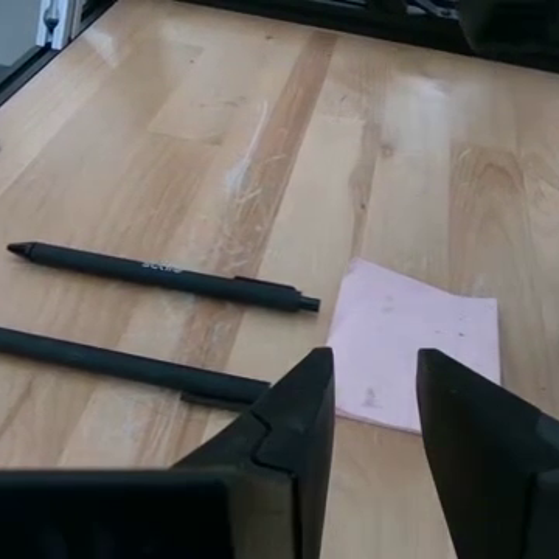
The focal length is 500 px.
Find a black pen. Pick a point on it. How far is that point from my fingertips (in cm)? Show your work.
Where the fingertips would meet: at (373, 366), depth ≈ 10.9 cm
Black pen: at (241, 289), depth ≈ 22.8 cm
Ahead = object depth - fingertip depth = 22.8 - 10.9 = 11.9 cm
Right of the fingertips ≈ -4.8 cm
Down from the fingertips ≈ -1.5 cm
Distance = √(ahead² + right² + down²) = √(11.9² + (-4.8)² + (-1.5)²) = 12.9 cm
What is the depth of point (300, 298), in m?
0.227
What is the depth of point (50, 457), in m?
0.178
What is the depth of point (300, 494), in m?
0.061
